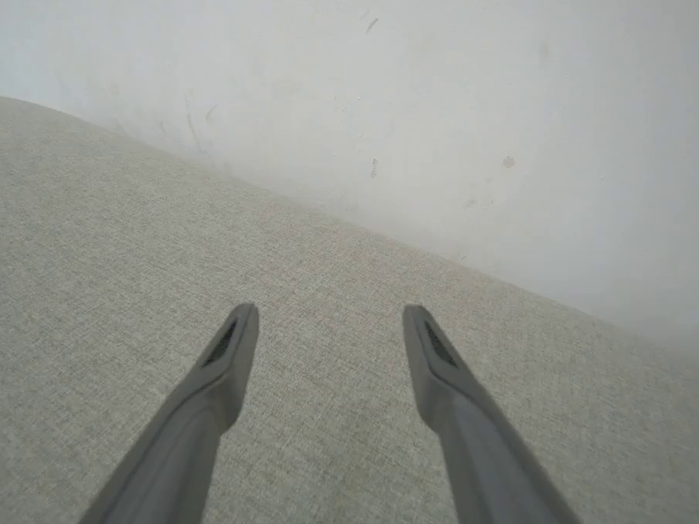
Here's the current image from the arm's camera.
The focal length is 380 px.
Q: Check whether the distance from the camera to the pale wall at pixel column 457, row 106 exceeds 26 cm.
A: Yes.
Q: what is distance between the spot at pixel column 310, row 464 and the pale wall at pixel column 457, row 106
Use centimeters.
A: Somewhere around 30.9 cm.
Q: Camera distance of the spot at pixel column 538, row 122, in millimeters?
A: Approximately 315 mm.
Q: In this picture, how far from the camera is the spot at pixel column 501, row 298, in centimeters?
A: It's roughly 25.6 cm from the lens.
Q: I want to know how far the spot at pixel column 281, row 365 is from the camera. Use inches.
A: Estimated at 6.6 in.
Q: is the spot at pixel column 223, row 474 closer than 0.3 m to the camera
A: Yes.
